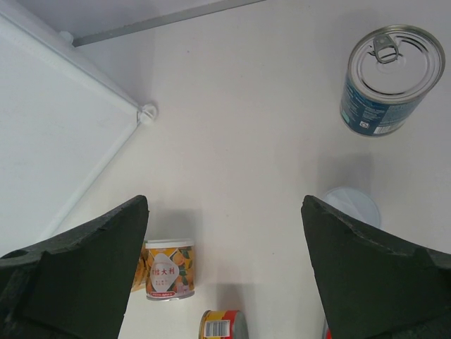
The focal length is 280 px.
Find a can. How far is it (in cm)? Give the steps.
Location: (397, 63)
Edges: (353, 50), (418, 104)
Apparent span = sqrt((418 - 353)**2 + (104 - 50)**2) = 85 px
Actual span ~ 8.6 cm
Depth = focal length * actual span / apparent span = 280 * 8.6 / 85 = 28.3 cm
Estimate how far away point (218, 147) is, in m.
0.432
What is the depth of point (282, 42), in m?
0.438
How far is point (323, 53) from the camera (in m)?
0.414
